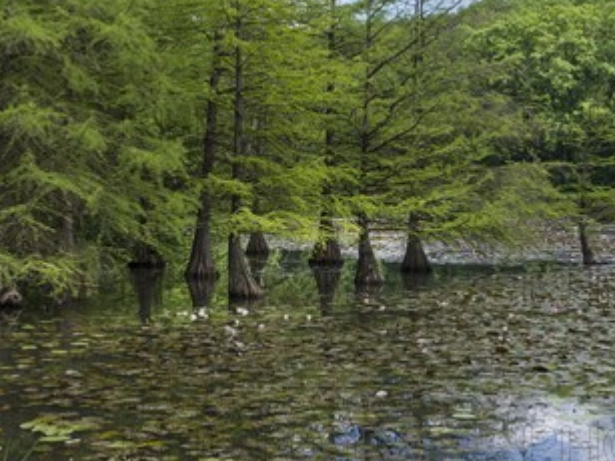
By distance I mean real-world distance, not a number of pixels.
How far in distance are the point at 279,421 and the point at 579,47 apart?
51.2 m

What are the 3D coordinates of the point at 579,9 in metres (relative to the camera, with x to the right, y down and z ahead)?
(18.35, -14.90, 59.16)

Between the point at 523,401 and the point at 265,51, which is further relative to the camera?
the point at 265,51

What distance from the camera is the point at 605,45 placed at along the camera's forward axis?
183 ft

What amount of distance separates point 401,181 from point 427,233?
4.00 ft

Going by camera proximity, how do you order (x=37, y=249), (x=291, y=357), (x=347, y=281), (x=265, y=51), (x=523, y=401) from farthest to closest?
(x=347, y=281) → (x=265, y=51) → (x=37, y=249) → (x=291, y=357) → (x=523, y=401)

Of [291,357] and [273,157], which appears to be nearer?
[291,357]

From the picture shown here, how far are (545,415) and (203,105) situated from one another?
1125 centimetres

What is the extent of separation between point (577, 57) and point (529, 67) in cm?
370

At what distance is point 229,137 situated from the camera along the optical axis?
17.8 meters

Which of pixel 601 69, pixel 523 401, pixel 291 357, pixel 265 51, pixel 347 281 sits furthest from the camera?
pixel 601 69

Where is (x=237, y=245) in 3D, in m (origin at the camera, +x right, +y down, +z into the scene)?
(-1.20, 0.25, 15.41)

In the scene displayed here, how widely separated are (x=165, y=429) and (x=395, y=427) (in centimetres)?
169

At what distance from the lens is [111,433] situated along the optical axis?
20.9ft

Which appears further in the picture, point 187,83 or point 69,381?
point 187,83

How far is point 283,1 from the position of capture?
51.1 feet

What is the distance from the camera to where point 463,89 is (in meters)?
19.4

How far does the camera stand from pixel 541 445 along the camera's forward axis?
6.32 m

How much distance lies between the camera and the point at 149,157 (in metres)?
13.5

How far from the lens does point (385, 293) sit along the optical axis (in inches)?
632

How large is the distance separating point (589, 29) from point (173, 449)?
56.1 meters

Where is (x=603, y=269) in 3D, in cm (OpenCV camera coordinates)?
(657, 86, 1977)

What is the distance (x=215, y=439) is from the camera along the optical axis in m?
6.26
